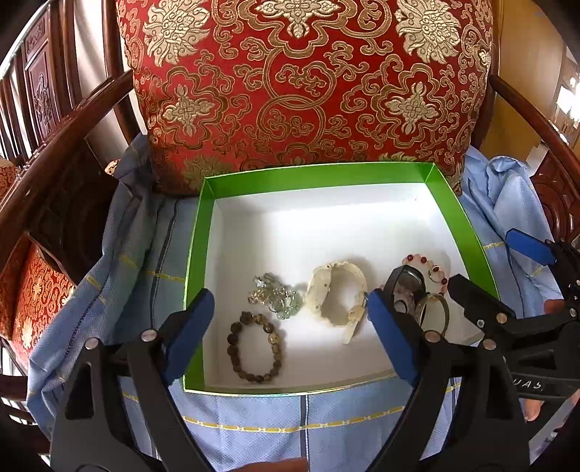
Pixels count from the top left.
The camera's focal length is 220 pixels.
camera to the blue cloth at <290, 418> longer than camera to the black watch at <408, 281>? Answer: no
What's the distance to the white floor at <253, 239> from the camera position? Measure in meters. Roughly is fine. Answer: Roughly 0.26 meters.
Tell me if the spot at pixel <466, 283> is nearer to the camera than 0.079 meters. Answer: no
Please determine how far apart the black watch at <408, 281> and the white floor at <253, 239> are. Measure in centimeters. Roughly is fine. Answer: Close to 18 centimeters.
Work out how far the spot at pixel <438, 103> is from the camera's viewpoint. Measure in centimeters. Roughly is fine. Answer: Estimated at 16 centimeters.
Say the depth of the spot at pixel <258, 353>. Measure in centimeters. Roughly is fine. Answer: Roughly 19 centimeters.
